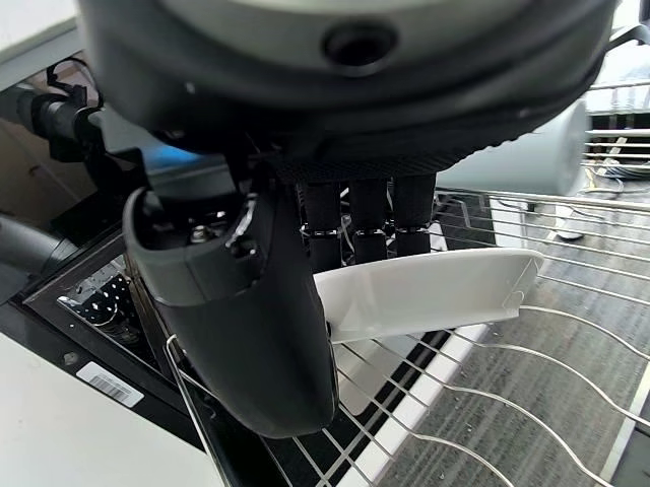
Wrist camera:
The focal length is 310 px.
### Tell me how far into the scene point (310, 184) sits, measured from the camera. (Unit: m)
0.11m

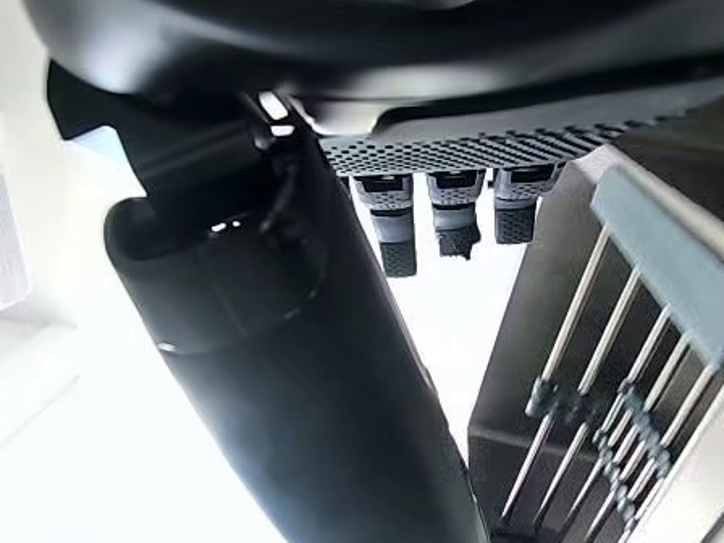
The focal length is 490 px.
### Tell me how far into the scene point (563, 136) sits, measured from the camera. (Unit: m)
0.07m

